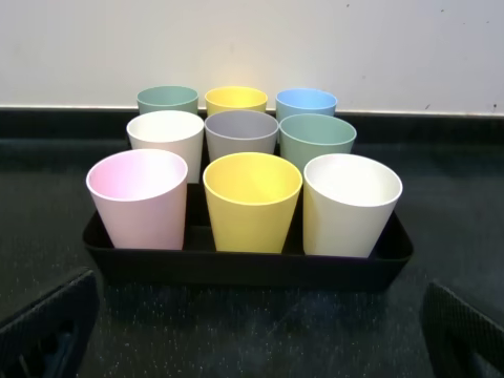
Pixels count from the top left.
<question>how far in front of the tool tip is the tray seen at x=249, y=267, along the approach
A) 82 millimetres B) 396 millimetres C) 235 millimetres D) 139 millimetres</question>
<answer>D</answer>
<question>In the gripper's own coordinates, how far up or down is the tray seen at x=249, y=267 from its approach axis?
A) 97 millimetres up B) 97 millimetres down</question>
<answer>B</answer>
